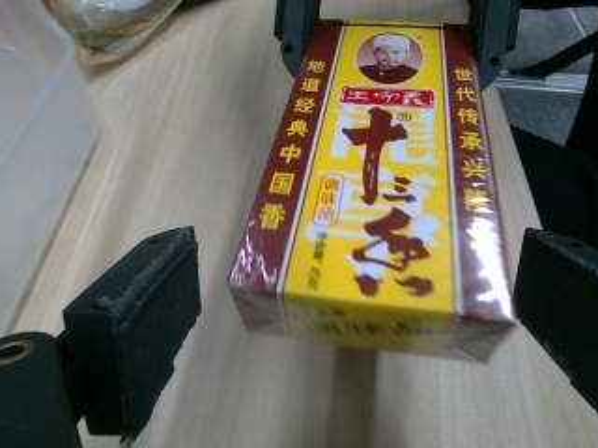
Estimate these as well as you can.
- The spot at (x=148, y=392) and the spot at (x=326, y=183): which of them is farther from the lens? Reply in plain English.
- The spot at (x=326, y=183).
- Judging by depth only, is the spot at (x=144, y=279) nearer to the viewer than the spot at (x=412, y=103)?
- Yes
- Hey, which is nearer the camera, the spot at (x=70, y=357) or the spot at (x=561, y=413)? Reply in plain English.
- Should be the spot at (x=70, y=357).
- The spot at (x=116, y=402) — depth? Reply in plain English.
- Close to 0.066 m.
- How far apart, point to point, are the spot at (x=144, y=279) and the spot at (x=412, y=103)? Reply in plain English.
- That's roughly 0.092 m.
